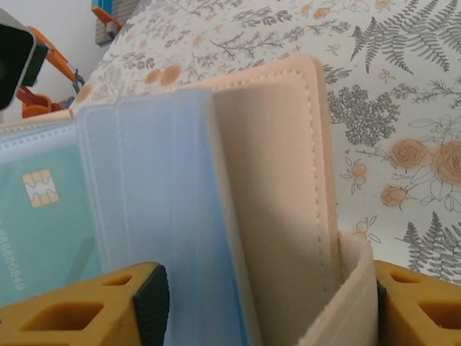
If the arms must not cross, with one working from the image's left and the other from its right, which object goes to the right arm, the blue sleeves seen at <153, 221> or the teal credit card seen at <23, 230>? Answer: The blue sleeves.
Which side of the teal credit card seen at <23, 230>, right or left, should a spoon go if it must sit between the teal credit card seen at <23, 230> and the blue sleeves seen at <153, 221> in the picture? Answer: Right.
